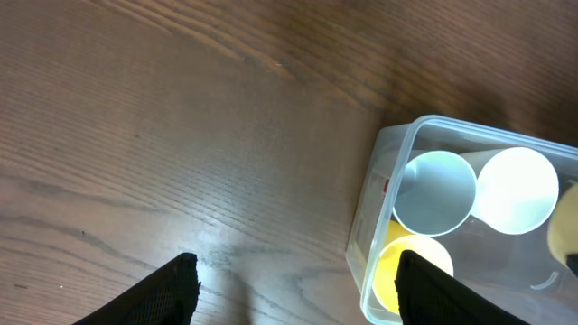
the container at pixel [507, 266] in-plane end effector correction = right by 27.5 cm, down by 21.0 cm
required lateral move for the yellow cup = right
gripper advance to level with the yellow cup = 14.9 cm
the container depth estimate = 37.1 cm
